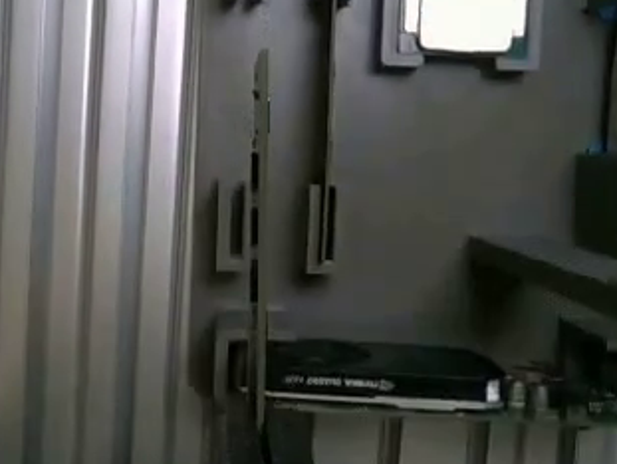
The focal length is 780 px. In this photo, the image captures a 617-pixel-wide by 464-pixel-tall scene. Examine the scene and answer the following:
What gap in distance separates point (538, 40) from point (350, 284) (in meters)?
0.126

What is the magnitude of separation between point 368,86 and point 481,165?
0.194ft

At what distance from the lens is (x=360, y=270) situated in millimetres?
340

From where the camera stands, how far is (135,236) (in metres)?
0.329

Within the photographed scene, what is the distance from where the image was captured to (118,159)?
32.5 centimetres

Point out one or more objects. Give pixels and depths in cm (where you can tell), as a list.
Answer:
- ram (258,236)
- grey holder (413,167): 34.0 cm

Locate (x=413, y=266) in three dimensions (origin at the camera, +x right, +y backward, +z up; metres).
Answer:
(0.044, -0.344, -0.015)

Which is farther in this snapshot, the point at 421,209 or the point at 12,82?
the point at 421,209

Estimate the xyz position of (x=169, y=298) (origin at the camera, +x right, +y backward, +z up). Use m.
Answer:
(-0.060, -0.334, -0.029)

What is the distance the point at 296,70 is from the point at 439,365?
5.20 inches

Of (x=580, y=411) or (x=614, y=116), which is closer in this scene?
(x=580, y=411)

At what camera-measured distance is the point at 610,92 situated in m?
0.351

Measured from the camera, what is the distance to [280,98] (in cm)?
32.9

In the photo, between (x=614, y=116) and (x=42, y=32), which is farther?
(x=614, y=116)

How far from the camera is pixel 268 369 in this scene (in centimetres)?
27.1

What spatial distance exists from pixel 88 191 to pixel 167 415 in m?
0.103

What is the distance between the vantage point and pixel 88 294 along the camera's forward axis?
0.328m

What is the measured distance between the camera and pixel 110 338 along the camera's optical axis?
0.331m
